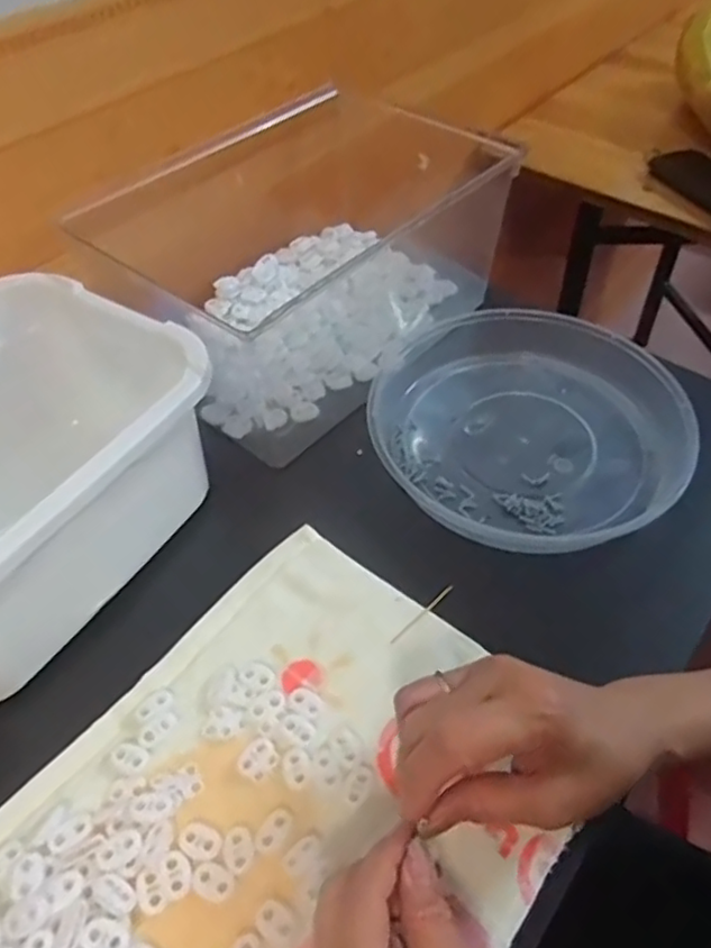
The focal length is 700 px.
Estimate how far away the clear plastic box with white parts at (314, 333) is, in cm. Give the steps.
Opposite edges: (200, 411), (520, 152)
Actual size ≈ 34.8 cm
Size in the image = √((520 − 200)² + (411 − 152)²) = 412 px
Distance = focal length × actual size / size in the image = 700 × 34.8 / 412 = 59.1 cm
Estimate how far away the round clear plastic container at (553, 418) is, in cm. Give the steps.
Opposite edges: (367, 426), (698, 426)
Actual size ≈ 25.0 cm
Size in the image = 698 − 367 = 331 px
Distance = focal length × actual size / size in the image = 700 × 25.0 / 331 = 52.9 cm
